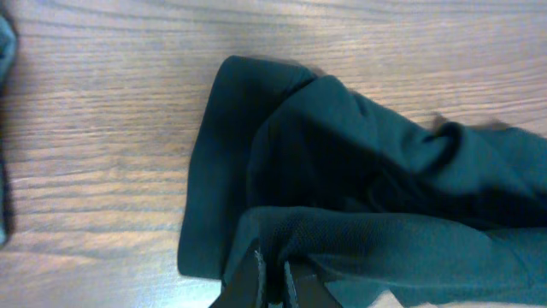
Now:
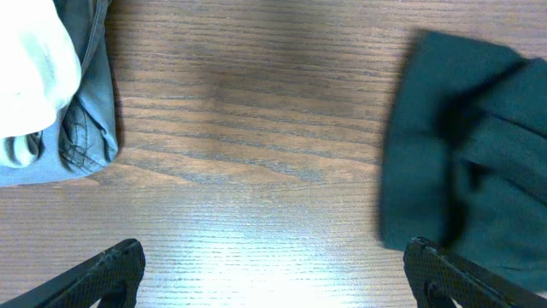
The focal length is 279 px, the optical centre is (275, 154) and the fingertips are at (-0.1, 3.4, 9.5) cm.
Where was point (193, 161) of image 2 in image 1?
[95, 236]
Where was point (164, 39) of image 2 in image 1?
[60, 115]
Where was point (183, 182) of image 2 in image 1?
[85, 261]
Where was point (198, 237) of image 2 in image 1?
out of view
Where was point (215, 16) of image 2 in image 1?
[113, 88]
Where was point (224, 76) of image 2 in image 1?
[125, 144]
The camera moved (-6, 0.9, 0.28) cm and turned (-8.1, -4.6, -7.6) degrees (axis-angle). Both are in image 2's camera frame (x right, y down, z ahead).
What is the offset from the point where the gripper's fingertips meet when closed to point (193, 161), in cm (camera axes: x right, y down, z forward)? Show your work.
Match in image 1: (95, 236)
Lens distortion: small
Without the rotation = (95, 236) rotated by (8.1, 4.6, 7.6) degrees = (123, 171)
Shift in x = 123 - 193 = -70 px
Pixels from centre = 123 - 275 = -152 px
Depth = (focal length × move right - pixels from centre × move ahead) / shift = (279 × (-6) - (-152) × 0.28) / (-70) = (-1674 - (-42.56)) / (-70) = -1631.44 / (-70) = 23.3 cm
Right of the camera = (x - centre x) × depth / focal length = (193 - 275) × 23.3 / 279 = -6.8 cm
Down from the camera = (y - centre y) × depth / focal length = (161 - 154) × 23.3 / 279 = 0.6 cm
Offset = (right, down, depth) - fingertips = (-6.8, 0.6, 23.3) - (-0.1, 3.4, 9.5) = (-6.7, -2.8, 13.8) cm
Would the fingertips close on that exact spot? no
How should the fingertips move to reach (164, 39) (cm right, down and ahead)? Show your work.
Match in image 1: (60, 115)
Lens distortion: small
Without the rotation = (60, 115) rotated by (8.1, 4.6, 7.6) degrees = (96, 51)
Shift in x = 96 - 164 = -68 px
Pixels from centre = 96 - 275 = -179 px
Depth = (focal length × move right - pixels from centre × move ahead) / shift = (279 × (-6) - (-179) × 0.28) / (-68) = (-1674 - (-50.12)) / (-68) = -1623.88 / (-68) = 23.9 cm
Right of the camera ≈ -9.6 cm
Down from the camera ≈ -9.9 cm
Offset = (right, down, depth) - fingertips = (-9.6, -9.9, 23.9) - (-0.1, 3.4, 9.5) = (-9.5, -13.3, 14.4) cm
Would the fingertips close on that exact spot? no
